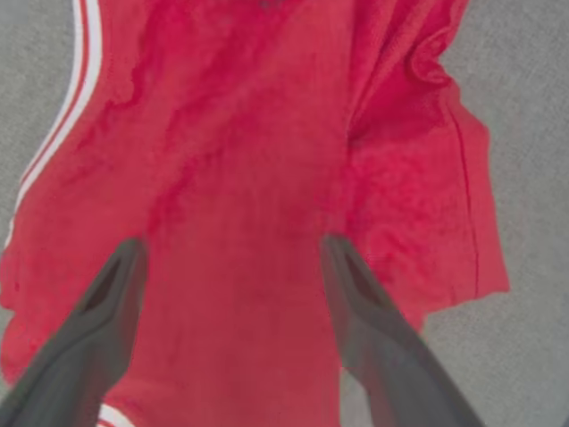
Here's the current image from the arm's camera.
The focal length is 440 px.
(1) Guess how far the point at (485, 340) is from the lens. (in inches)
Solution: I'd estimate 9.0 inches.
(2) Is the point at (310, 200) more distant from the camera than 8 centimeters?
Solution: yes
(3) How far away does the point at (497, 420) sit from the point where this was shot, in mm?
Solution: Around 233 millimeters.
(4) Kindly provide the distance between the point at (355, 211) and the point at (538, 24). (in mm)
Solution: approx 136 millimeters
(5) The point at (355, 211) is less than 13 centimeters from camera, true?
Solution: no
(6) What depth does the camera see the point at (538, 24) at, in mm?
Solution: Its depth is about 224 millimeters.
